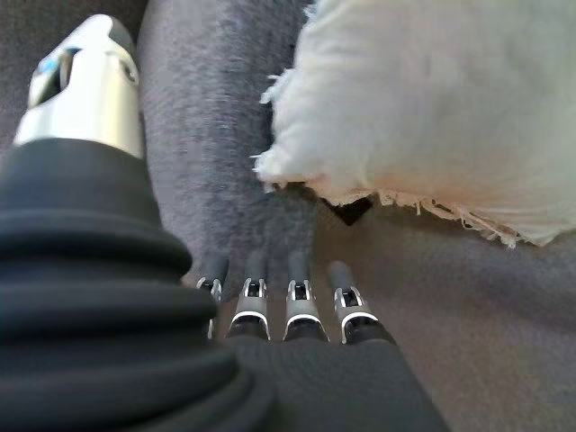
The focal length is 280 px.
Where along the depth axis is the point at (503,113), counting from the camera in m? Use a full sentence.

The distance between the lens and the point at (503,113) is 0.247 m.

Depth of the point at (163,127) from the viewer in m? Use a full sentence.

The camera is separated from the point at (163,127) by 0.346 m.

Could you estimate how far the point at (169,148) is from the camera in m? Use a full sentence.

From the viewpoint of this photo, the point at (169,148) is 0.331 m away.

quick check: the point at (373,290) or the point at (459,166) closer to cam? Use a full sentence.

Of the point at (373,290) and the point at (459,166), the one in front from the camera's view is the point at (459,166).

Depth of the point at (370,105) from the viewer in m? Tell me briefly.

The depth at the point at (370,105) is 0.242 m.

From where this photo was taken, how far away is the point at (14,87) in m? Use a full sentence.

Measured from the camera, the point at (14,87) is 0.625 m away.

